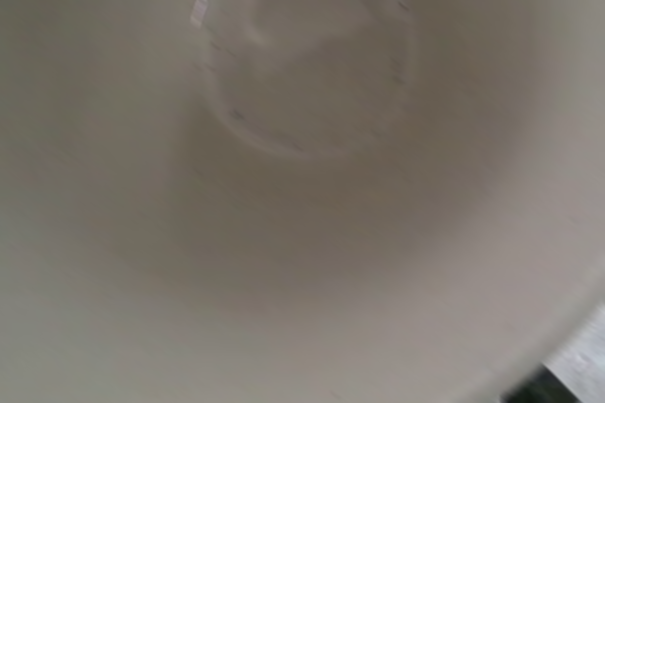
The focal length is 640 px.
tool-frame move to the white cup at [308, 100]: Left 2 centimeters; up 2 centimeters; forward 6 centimeters.
